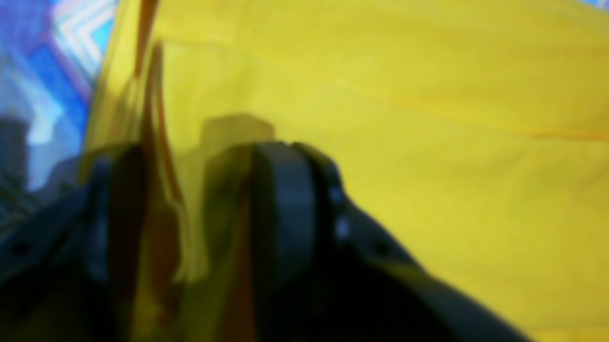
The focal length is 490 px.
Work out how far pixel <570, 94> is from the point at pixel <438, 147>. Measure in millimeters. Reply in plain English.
From pixel <570, 94> to the point at pixel <438, 147> it is 44 mm.
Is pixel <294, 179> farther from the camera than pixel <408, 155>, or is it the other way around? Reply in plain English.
Of pixel <294, 179> and pixel <408, 155>, the more remote from the camera is pixel <408, 155>.
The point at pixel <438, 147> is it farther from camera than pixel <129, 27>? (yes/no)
yes
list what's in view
yellow fabric, blue patterned surface, dark gripper fingers
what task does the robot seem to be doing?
It seems to be handling or folding a piece of cloth.
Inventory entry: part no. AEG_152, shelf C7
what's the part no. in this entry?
AEG_152
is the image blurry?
yes, quite blurry
